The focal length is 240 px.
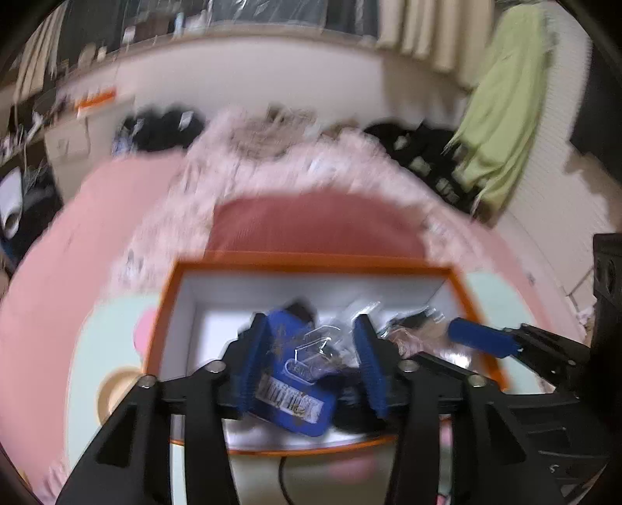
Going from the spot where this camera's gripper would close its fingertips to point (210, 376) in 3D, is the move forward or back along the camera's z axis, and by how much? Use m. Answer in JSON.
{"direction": "back", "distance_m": 0.063}

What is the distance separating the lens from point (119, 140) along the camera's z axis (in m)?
0.773

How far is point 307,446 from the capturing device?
127 mm

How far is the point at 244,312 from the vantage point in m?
0.197

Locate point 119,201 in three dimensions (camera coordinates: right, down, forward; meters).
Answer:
(-0.592, -0.183, 0.556)

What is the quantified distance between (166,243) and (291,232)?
0.336m

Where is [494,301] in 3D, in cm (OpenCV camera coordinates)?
(25.9, 5.8, 25.7)

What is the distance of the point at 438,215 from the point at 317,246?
596mm

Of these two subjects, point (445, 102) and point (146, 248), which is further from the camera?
point (445, 102)

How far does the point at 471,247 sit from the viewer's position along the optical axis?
0.584m

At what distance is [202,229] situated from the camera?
0.480m

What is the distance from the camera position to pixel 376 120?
104.3 centimetres

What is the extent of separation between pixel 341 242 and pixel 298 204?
0.088 metres

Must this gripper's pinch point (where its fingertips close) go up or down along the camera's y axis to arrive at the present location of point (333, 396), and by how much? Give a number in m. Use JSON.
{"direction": "down", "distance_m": 0.043}

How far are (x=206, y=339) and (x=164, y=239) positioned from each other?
38.0 cm

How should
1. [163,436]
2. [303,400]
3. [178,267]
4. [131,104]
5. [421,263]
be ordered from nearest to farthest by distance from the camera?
[163,436]
[303,400]
[178,267]
[421,263]
[131,104]

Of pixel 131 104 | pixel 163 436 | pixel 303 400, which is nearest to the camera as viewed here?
pixel 163 436

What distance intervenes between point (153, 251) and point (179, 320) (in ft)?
1.198

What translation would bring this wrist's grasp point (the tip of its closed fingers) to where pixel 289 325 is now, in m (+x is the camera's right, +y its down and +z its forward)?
(-0.012, 0.006, 0.014)

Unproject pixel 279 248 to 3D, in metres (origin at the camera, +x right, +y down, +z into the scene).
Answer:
(-0.032, -0.013, 0.258)

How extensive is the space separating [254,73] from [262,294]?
3.741 ft

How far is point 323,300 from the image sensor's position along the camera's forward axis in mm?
197

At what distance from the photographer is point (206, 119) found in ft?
3.175

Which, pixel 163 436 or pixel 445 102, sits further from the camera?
pixel 445 102

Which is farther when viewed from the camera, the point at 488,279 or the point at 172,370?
the point at 488,279

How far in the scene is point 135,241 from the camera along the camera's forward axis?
0.434 m

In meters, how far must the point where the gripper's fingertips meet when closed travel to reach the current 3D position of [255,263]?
0.063
